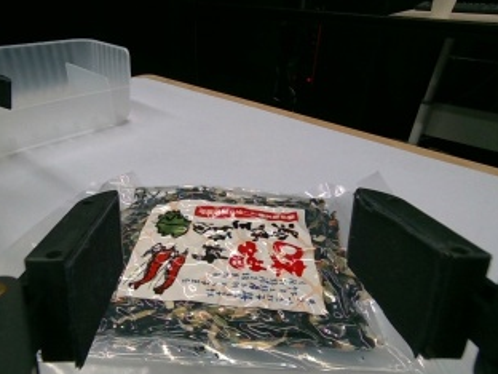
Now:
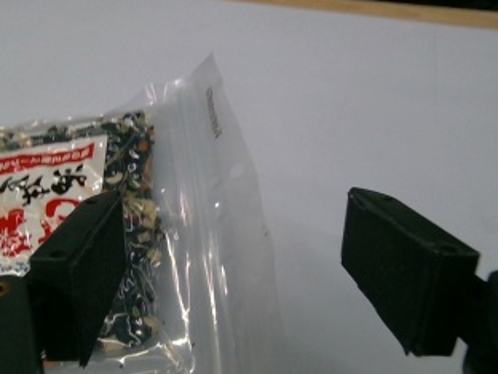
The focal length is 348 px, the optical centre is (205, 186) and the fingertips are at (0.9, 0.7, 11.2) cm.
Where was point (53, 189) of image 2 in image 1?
[274, 235]
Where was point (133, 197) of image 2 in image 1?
[335, 254]
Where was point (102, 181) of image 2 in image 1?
[310, 238]
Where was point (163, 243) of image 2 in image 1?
[364, 290]
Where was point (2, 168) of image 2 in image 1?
[228, 213]
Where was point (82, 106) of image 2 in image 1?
[252, 184]
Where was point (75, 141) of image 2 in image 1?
[279, 208]
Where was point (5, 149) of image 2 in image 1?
[224, 201]
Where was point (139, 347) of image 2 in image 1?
[371, 350]
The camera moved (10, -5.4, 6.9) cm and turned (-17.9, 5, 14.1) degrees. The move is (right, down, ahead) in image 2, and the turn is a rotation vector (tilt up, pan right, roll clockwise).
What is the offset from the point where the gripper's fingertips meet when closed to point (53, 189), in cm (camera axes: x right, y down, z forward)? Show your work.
In image 1: (274, 235)
Lens distortion: small
With the camera's turn undone = (274, 235) rotated by (17.9, -5, -14.1) degrees = (240, 112)
Parallax in x = 240 - 53 = 187 px
Pixels from centre = 240 - 205 = 35 px
Depth = (focal length * move right - pixels from centre * move ahead) / parallax = (348 * 10 - 35 * 6.9) / 187 = (3480 - 241.5) / 187 = 3238.5 / 187 = 17.3 cm
Right of the camera = (x - centre x) * depth / focal length = (53 - 205) * 17.3 / 348 = -7.6 cm
Down from the camera = (y - centre y) * depth / focal length = (189 - 186) * 17.3 / 348 = 0.1 cm
From the fingertips = (right, down, depth) - fingertips = (-7.6, 0.1, 17.3) - (0.9, 0.7, 11.2) = (-8.5, -0.6, 6.1) cm
Between the fingers? no
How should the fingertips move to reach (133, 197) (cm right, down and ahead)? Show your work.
In image 1: (335, 254)
Lens distortion: small
With the camera's turn undone = (335, 254) rotated by (17.9, -5, -14.1) degrees = (301, 116)
Parallax in x = 301 - 133 = 168 px
Pixels from centre = 301 - 205 = 96 px
Depth = (focal length * move right - pixels from centre * move ahead) / parallax = (348 * 10 - 96 * 6.9) / 168 = (3480 - 662.4) / 168 = 2817.6 / 168 = 16.8 cm
Right of the camera = (x - centre x) * depth / focal length = (133 - 205) * 16.8 / 348 = -3.5 cm
Down from the camera = (y - centre y) * depth / focal length = (197 - 186) * 16.8 / 348 = 0.5 cm
From the fingertips = (right, down, depth) - fingertips = (-3.5, 0.5, 16.8) - (0.9, 0.7, 11.2) = (-4.4, -0.2, 5.6) cm
Between the fingers? no
